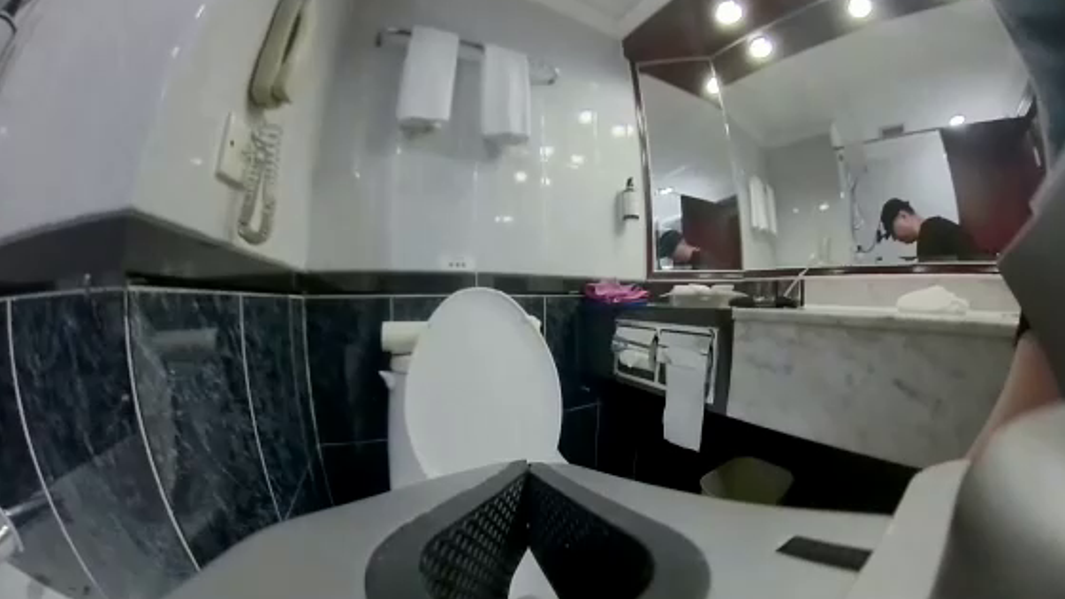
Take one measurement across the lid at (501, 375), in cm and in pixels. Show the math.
True size ≈ 33.9 cm
Edge pixels: (405, 389), (554, 368)
Apparent size = √((554 - 405)² + (389 - 368)²) = 150 px
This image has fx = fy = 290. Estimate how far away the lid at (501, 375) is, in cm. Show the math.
Distance from the camera = focal length × true size / apparent size = 290 × 33.9 / 150 = 65.5 cm
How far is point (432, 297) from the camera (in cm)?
77.4
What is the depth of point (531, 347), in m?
0.676
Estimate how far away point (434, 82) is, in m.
0.636
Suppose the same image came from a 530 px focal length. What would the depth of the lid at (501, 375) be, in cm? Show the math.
Distance from the camera = focal length × true size / apparent size = 530 × 33.9 / 150 = 119.8 cm
